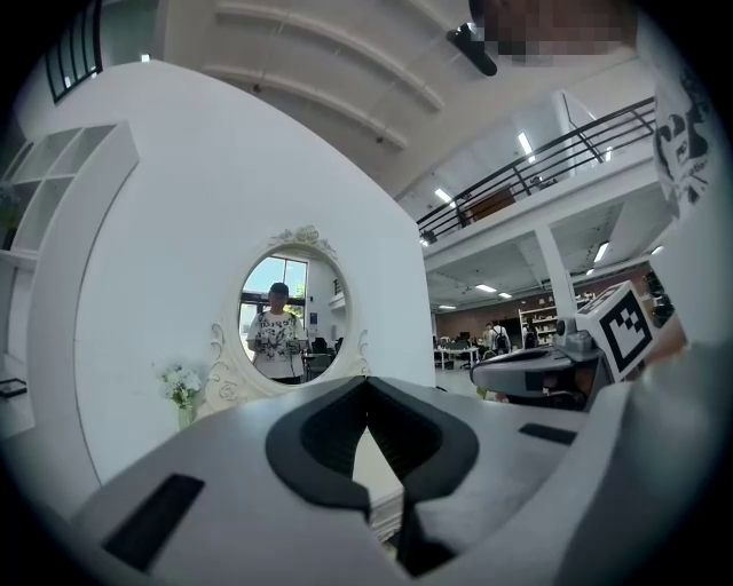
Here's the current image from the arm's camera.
**Question:** closest to cam between the spot at x=209, y=300 and the spot at x=368, y=228? Answer in a sentence.
**Answer:** That would be the spot at x=209, y=300.

**Question:** Range to the spot at x=326, y=364 (centimeters)? Tell me briefly.
**Answer:** Approximately 70.9 centimetres.

**Question:** Which one's further back, the spot at x=268, y=387 or the spot at x=369, y=322? Answer in a sentence.
**Answer:** The spot at x=369, y=322 is deeper.

**Question:** How far does the spot at x=233, y=373 lie from the point of view of this shot (centimeters)? Tell me briefly.
**Answer:** Depth: 49.9 centimetres.

